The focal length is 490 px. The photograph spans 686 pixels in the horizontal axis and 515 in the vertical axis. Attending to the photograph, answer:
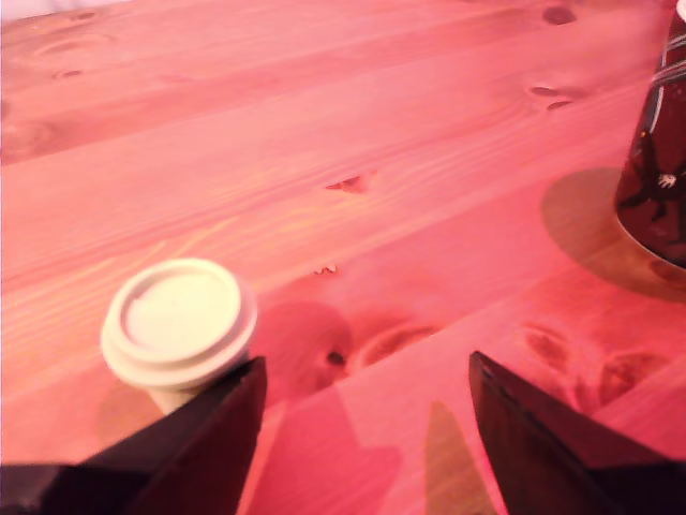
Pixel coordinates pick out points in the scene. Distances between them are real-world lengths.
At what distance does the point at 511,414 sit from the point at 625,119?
0.741ft

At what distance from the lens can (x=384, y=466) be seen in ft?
0.427

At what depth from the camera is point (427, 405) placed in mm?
143

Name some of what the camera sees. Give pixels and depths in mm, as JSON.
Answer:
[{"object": "dark mug", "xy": [655, 160], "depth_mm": 175}, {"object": "pale capsule", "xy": [178, 322], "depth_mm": 114}]

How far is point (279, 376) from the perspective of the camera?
15.0 centimetres

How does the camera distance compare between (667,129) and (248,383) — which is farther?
(667,129)

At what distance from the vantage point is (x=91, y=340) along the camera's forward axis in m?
0.160

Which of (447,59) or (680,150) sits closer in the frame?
(680,150)

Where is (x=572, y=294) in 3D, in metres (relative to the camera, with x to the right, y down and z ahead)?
(0.082, 0.013, 0.173)

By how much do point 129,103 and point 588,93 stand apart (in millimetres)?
265

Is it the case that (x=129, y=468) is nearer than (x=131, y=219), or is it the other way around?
(x=129, y=468)

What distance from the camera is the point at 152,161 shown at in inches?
9.34

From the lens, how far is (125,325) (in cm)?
11.3

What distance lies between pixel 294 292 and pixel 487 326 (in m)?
0.068

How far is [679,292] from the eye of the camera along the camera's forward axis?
173mm

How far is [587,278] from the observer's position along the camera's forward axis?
17.9 centimetres

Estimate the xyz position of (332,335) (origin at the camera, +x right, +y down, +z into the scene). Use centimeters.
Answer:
(-0.3, 2.6, 16.1)

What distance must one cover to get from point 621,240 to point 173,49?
0.989 ft
